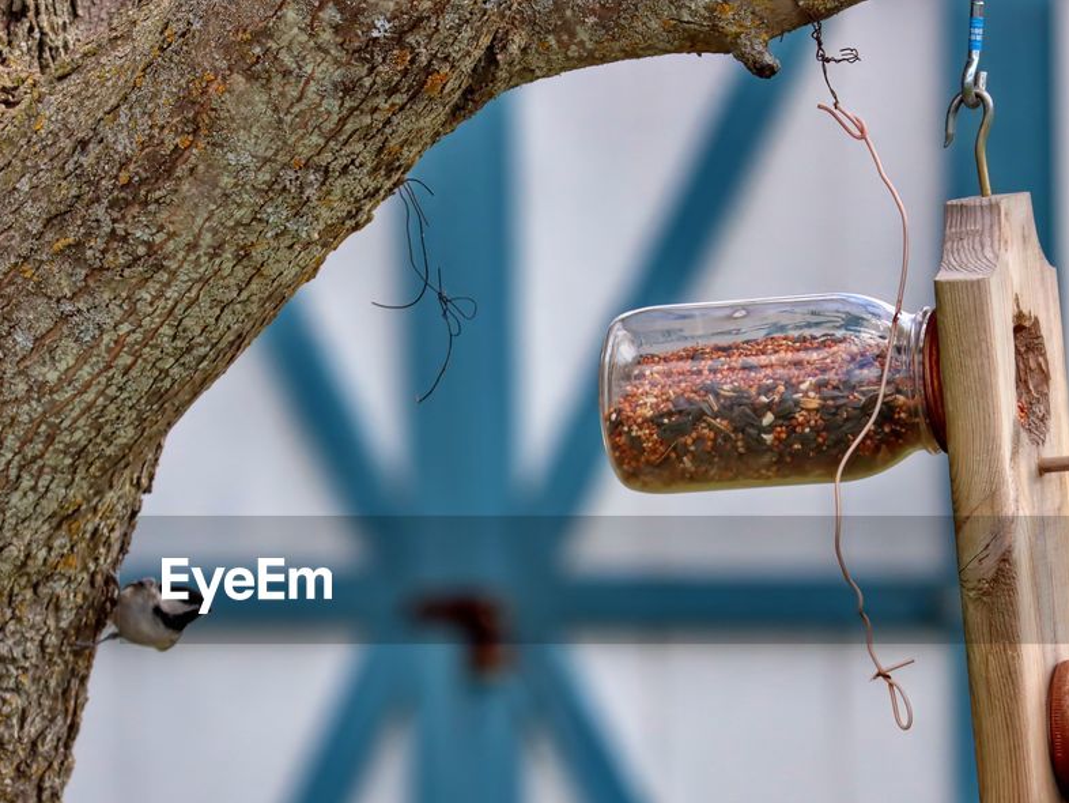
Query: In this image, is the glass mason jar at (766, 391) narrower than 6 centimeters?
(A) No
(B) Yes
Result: A
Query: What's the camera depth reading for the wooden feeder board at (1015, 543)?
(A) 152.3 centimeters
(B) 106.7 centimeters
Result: B
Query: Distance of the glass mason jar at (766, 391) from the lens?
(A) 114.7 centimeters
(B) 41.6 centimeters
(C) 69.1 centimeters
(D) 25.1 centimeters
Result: A
